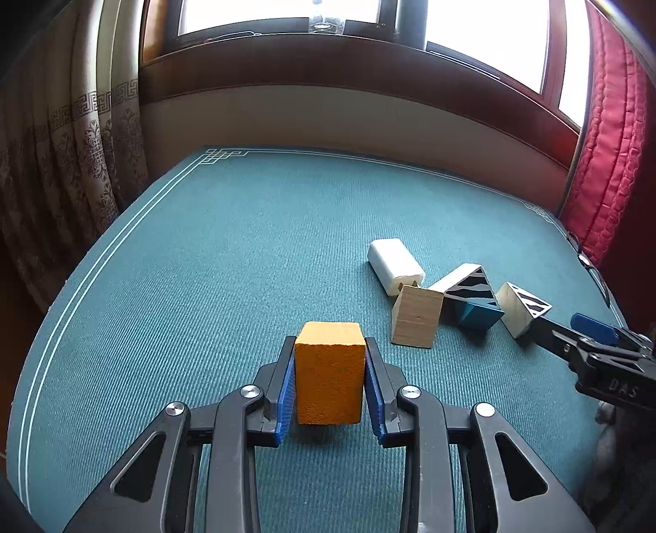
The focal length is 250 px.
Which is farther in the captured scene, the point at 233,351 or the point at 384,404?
the point at 233,351

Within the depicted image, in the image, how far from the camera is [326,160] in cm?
36.8

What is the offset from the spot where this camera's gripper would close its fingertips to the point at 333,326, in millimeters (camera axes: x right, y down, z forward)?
(3, -10, -9)

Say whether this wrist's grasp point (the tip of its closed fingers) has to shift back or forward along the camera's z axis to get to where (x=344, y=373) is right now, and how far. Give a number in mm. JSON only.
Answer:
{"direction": "back", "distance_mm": 31}

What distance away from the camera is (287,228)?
23.1 cm

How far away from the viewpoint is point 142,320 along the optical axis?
143 millimetres

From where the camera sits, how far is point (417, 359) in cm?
14.9

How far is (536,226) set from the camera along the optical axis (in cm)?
32.7

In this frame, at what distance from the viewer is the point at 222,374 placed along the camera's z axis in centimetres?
12.9

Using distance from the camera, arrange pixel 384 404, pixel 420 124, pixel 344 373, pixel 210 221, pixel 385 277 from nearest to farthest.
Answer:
pixel 384 404
pixel 344 373
pixel 385 277
pixel 210 221
pixel 420 124

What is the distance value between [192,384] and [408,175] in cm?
39.3

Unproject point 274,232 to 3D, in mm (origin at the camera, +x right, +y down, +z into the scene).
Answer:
(-49, -41, 225)

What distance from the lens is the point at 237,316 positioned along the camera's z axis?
0.520 ft

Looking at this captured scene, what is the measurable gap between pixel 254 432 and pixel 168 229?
0.227 meters

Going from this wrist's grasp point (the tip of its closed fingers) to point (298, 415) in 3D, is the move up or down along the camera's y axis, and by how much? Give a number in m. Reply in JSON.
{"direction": "down", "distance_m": 0.028}

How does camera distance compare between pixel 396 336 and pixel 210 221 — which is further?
pixel 210 221

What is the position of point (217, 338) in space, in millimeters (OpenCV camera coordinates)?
(-69, 38, 145)

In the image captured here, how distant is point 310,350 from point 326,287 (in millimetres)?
88

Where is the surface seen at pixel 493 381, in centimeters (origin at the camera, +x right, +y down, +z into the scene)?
(11.6, 7.3, 13.7)

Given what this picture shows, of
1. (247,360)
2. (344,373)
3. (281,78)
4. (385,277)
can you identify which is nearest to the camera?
(344,373)

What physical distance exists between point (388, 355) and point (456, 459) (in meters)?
0.079

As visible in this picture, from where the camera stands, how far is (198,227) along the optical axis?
0.221m

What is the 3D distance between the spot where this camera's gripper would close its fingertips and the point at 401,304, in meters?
0.056

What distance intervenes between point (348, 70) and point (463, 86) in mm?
223

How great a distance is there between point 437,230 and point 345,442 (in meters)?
0.233

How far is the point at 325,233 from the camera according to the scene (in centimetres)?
23.1

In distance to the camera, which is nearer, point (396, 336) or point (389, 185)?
point (396, 336)
